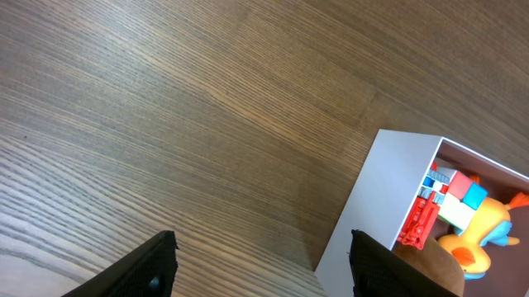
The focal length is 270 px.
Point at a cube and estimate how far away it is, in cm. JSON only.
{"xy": [476, 194], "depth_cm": 28.2}
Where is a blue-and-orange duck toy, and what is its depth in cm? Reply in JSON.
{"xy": [488, 230], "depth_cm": 30.0}
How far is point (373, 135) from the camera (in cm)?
30.9
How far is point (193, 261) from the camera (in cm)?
29.5
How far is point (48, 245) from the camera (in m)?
0.268
